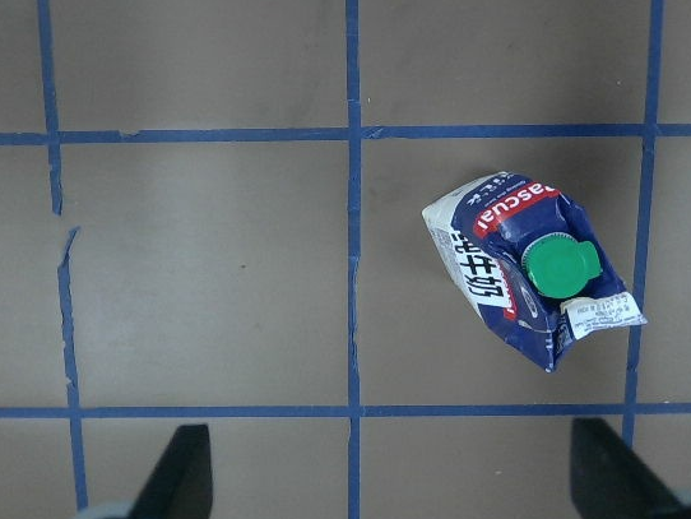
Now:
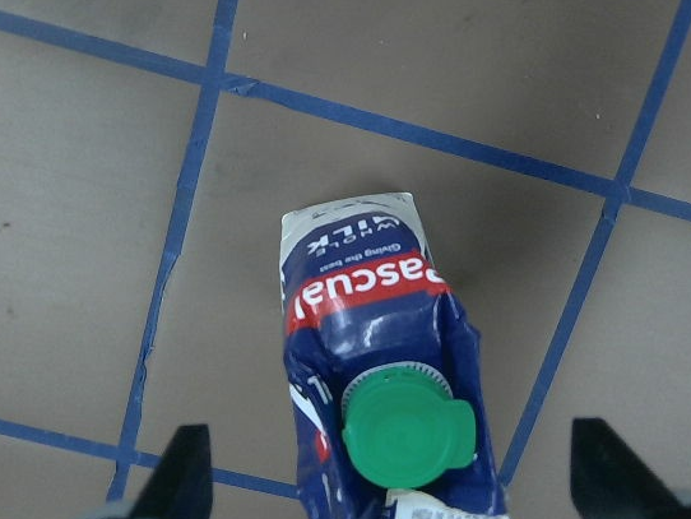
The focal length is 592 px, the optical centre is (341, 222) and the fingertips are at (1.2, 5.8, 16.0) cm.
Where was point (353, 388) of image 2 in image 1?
[527, 252]
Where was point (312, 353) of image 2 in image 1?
[500, 242]
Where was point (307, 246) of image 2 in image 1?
[467, 203]
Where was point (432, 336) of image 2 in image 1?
[559, 217]
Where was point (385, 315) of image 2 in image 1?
[530, 214]
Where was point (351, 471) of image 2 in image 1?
[539, 295]
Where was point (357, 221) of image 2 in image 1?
[491, 180]
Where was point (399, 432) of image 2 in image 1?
[558, 266]
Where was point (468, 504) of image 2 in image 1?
[605, 294]
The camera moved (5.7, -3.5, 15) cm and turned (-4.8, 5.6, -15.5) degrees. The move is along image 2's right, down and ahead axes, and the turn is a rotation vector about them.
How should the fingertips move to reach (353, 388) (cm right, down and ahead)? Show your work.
Match in image 1: (527, 252)
Lens distortion: small
Without the rotation = (527, 252) rotated by (4.8, -5.6, 15.5) degrees = (458, 242)
Parallax in y = 242 - 388 = -146 px
Pixels from centre = 242 - 222 = 20 px
Depth = (focal length * move down - pixels from centre * move ahead) / parallax = (592 * (-3.5) - 20 * 15) / (-146) = (-2072 - 300) / (-146) = -2372 / (-146) = 16.2 cm
Right of the camera = (x - centre x) * depth / focal length = (353 - 341) * 16.2 / 592 = 0.3 cm
Down from the camera = (y - centre y) * depth / focal length = (388 - 222) * 16.2 / 592 = 4.5 cm
Offset = (right, down, depth) - fingertips = (0.3, 4.5, 16.2) - (1.2, 5.8, 16.0) = (-0.9, -1.3, 0.2) cm
Is that point where the fingertips would close? maybe
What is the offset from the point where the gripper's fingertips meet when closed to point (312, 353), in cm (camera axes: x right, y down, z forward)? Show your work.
Match in image 1: (500, 242)
Lens distortion: small
Without the rotation = (500, 242) rotated by (4.8, -5.6, 15.5) degrees = (436, 226)
Parallax in y = 226 - 353 = -127 px
Pixels from centre = 226 - 222 = 4 px
Depth = (focal length * move down - pixels from centre * move ahead) / parallax = (592 * (-3.5) - 4 * 15) / (-127) = (-2072 - 60) / (-127) = -2132 / (-127) = 16.8 cm
Right of the camera = (x - centre x) * depth / focal length = (312 - 341) * 16.8 / 592 = -0.8 cm
Down from the camera = (y - centre y) * depth / focal length = (353 - 222) * 16.8 / 592 = 3.7 cm
Offset = (right, down, depth) - fingertips = (-0.8, 3.7, 16.8) - (1.2, 5.8, 16.0) = (-2.0, -2.1, 0.8) cm
Is that point where the fingertips would close? no
